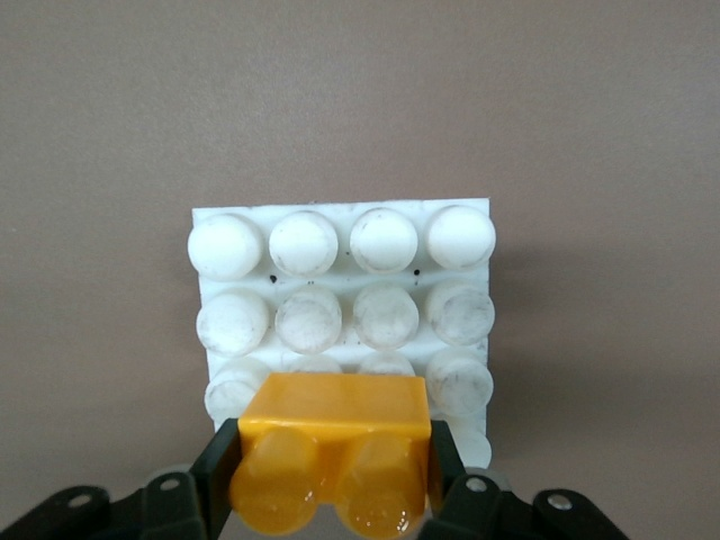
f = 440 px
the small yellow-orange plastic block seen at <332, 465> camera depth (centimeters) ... 13.6
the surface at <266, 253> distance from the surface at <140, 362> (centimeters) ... 8.0
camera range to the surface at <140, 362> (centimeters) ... 20.0
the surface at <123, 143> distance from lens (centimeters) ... 18.4
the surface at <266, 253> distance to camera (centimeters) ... 18.9
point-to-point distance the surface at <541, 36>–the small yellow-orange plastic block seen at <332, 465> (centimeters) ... 19.0
